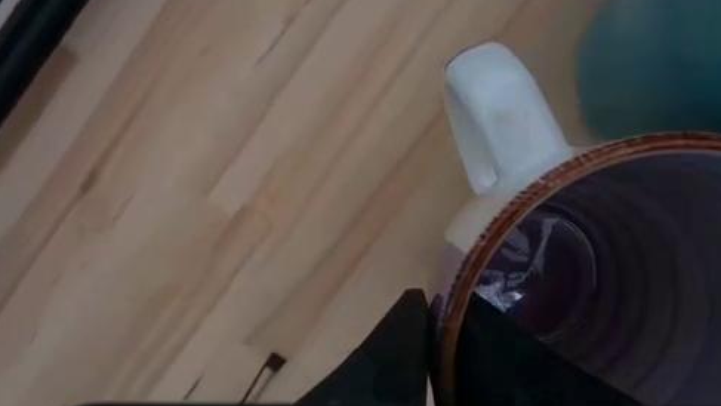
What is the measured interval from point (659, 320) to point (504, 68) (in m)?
0.089

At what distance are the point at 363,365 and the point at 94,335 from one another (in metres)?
0.324

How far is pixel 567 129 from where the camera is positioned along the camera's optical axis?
12.67 inches

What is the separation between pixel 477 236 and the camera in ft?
0.284

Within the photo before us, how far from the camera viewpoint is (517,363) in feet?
0.221

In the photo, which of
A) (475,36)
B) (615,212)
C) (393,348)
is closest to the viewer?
(393,348)

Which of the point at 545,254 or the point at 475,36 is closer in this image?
the point at 545,254

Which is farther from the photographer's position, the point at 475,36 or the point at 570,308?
the point at 475,36

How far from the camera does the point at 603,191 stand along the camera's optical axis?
0.133 m

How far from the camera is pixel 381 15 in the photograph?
322 mm

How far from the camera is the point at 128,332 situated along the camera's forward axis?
13.03 inches

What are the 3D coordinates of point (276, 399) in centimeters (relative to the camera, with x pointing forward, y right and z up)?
(33.2, -5.9, -13.7)

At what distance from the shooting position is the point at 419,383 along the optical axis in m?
0.065

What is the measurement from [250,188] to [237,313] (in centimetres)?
8.5

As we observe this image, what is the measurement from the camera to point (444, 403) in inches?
3.30

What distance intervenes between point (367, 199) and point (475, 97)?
0.228 metres

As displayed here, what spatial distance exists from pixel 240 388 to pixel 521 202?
0.300m

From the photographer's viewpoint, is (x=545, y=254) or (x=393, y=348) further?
(x=545, y=254)

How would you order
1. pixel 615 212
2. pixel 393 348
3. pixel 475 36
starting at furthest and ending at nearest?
pixel 475 36 → pixel 615 212 → pixel 393 348

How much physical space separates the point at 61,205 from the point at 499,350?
33.6 centimetres

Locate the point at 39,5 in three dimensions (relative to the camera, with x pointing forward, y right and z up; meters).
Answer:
(0.312, -0.193, 0.119)

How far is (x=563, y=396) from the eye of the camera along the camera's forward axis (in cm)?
5.8

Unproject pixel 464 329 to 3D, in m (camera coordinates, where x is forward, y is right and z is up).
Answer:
(0.084, 0.019, -0.023)
